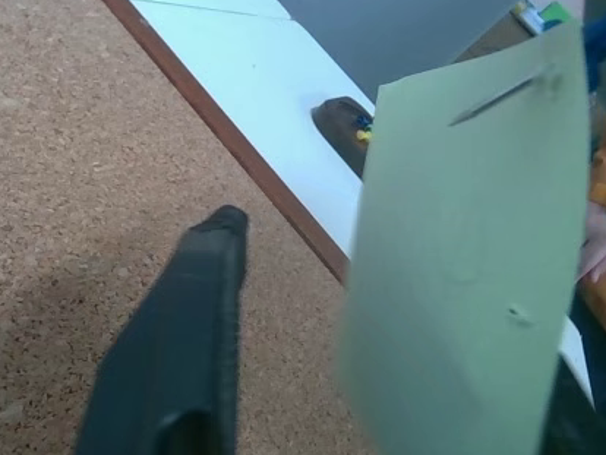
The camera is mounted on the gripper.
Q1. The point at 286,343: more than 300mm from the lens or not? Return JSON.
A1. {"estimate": false}

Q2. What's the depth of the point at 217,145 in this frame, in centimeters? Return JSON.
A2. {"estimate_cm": 25.3}

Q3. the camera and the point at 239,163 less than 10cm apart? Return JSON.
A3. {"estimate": false}

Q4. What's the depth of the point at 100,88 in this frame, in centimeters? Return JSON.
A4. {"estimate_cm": 21.3}

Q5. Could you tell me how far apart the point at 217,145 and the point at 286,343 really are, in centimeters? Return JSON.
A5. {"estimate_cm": 9.8}

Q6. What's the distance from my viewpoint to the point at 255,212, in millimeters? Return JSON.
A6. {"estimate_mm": 240}

